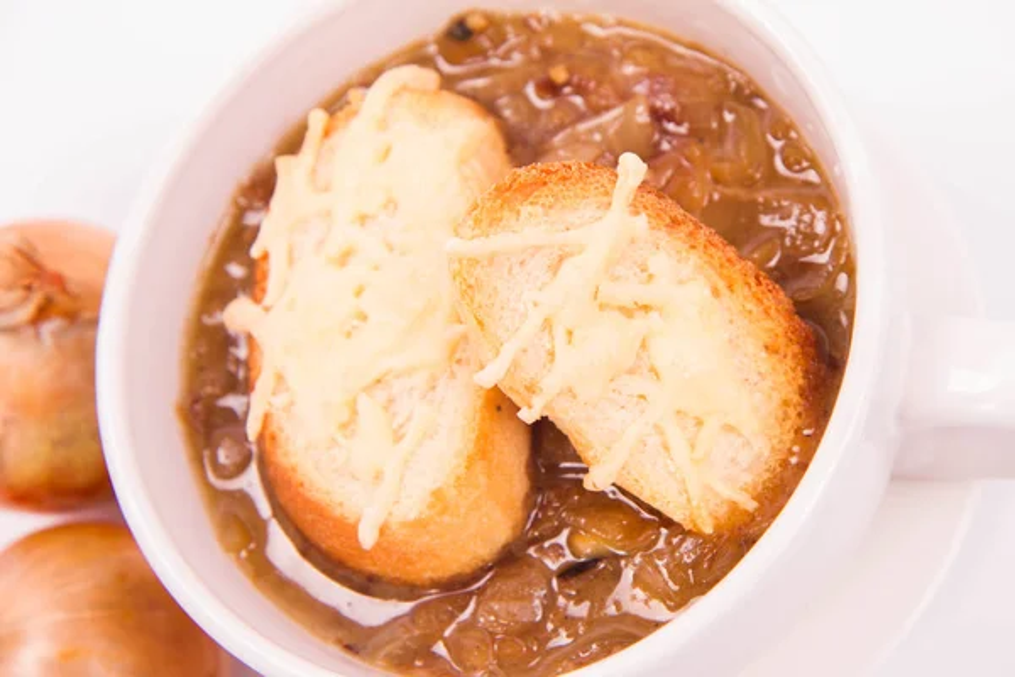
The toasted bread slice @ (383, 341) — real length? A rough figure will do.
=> about 76 millimetres
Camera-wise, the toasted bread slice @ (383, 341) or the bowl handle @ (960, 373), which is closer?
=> the bowl handle
